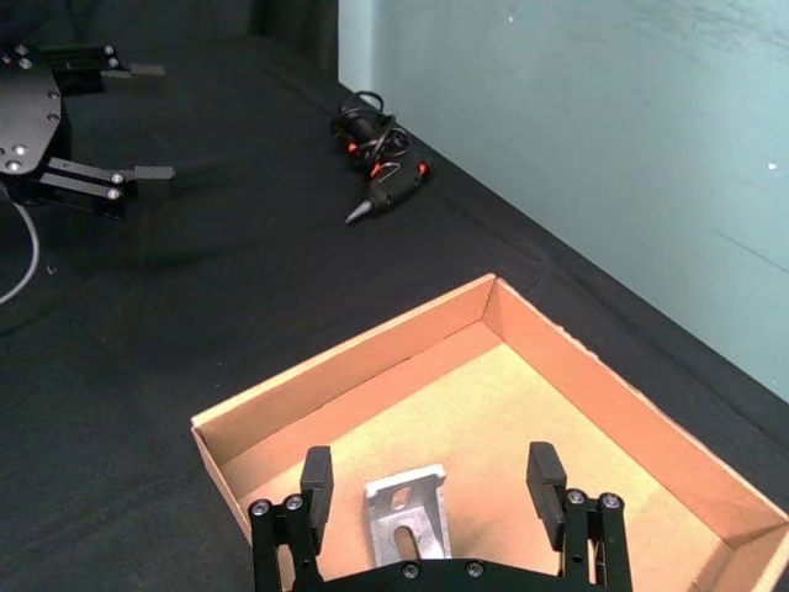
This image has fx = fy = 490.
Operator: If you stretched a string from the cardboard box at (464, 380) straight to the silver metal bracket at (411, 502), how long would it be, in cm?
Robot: 9.1 cm
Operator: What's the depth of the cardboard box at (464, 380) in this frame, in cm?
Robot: 30.1 cm
